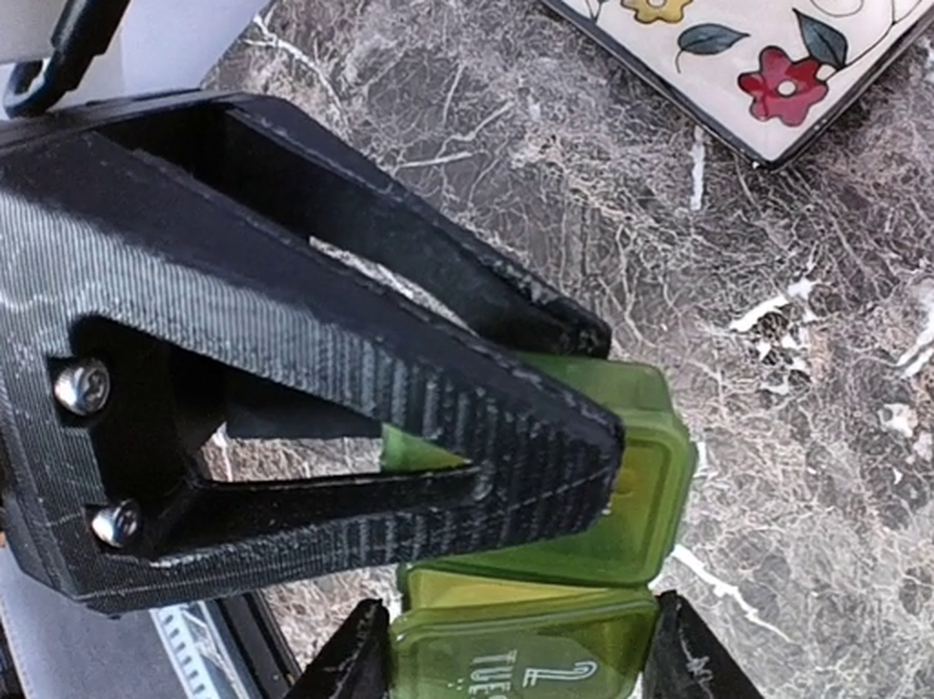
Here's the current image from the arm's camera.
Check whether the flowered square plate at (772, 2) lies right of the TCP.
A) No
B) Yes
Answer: B)
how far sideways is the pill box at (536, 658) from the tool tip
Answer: right 2 mm
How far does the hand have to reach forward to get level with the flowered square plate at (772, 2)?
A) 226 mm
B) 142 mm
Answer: A)
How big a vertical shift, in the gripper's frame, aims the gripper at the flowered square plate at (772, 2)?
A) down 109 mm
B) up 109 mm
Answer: B)
